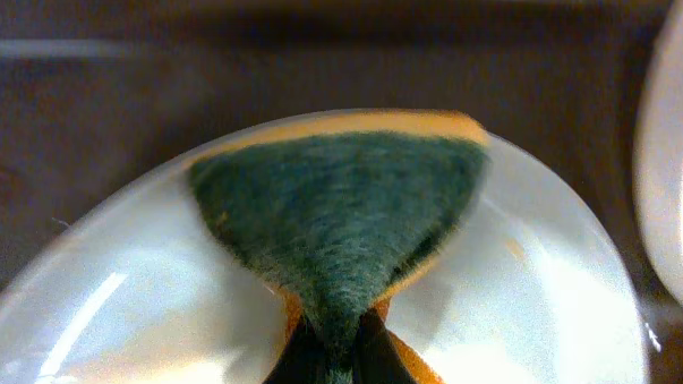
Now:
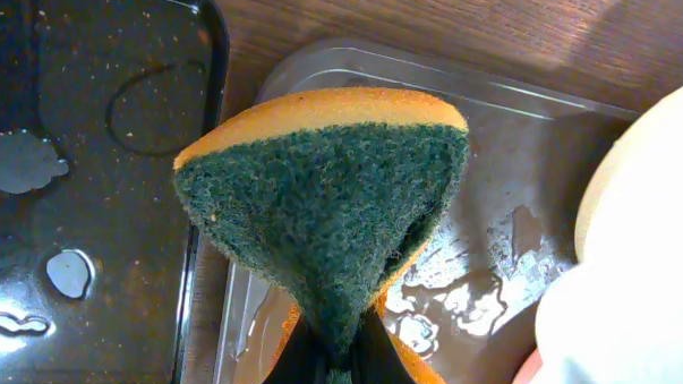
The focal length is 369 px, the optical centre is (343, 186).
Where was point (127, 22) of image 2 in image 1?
out of view
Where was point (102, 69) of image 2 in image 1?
out of view
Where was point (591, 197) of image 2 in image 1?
[662, 161]
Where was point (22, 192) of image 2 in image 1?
out of view
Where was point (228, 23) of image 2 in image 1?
out of view
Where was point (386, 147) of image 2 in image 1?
moved
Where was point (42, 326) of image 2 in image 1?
out of view
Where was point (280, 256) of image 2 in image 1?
on the gripper
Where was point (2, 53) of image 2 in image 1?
out of view
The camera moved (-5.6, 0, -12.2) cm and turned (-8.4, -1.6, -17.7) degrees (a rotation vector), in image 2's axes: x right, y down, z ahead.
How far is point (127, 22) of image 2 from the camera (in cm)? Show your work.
Match in image 1: out of view, so can't triangulate
Depth by eye: about 16.7 cm
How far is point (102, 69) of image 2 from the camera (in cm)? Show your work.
Match in image 1: out of view, so can't triangulate
Depth by eye: about 17.1 cm
